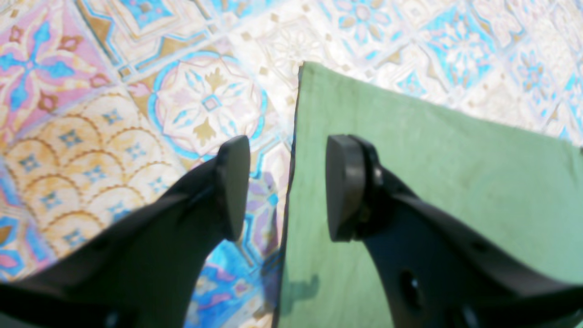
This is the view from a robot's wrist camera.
Q: How do the surface at [122, 143] and the t-shirt at [432, 173] compare, which is closer to the camera?
A. the surface at [122, 143]
B. the t-shirt at [432, 173]
A: A.
Q: How do the surface at [275, 267] and the surface at [508, 104] compare, which is closer to the camera?
A. the surface at [508, 104]
B. the surface at [275, 267]
A: B.
Q: How do the surface at [452, 222] and the table at [91, 91] compare, which is closer to the camera?
A. the table at [91, 91]
B. the surface at [452, 222]
A: B.
Q: How do the surface at [108, 69] and the surface at [486, 180] compare, which is closer to the camera?
A. the surface at [486, 180]
B. the surface at [108, 69]
A: B.
Q: I need to know: is the surface at [292, 166] over 0.09 m from the camera?
A. No
B. Yes
A: B.
Q: If you measured straight from the surface at [108, 69] to the t-shirt at [432, 173] with a ruler, what would you get?
A. 0.055 m
B. 0.166 m
C. 0.288 m
D. 0.095 m
A: C.
